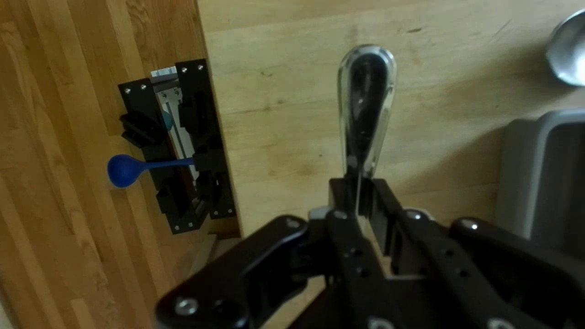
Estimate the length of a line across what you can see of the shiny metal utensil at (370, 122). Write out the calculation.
Real size: about 2.1 cm
Edge pixels: (340, 119), (387, 125)
Size in pixels = sqrt((387 - 340)^2 + (125 - 119)^2) = 47 px
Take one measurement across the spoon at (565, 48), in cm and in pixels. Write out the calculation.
Real size: about 3.3 cm
Edge pixels: (565, 19), (565, 82)
Size in pixels = 82 - 19 = 63 px
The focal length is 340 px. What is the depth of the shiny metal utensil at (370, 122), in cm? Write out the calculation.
Distance = focal length * real size / size in pixels = 340 * 2.1 / 47 = 15.2 cm
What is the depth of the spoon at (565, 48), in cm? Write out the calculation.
Distance = focal length * real size / size in pixels = 340 * 3.3 / 63 = 17.8 cm
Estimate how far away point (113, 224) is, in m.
1.202
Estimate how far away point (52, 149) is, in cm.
111.9
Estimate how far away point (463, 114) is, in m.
0.212
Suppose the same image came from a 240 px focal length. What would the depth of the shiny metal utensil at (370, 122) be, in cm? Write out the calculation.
Distance = focal length * real size / size in pixels = 240 * 2.1 / 47 = 10.7 cm
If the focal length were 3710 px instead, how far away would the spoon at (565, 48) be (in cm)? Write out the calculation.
Distance = focal length * real size / size in pixels = 3710 * 3.3 / 63 = 194.3 cm
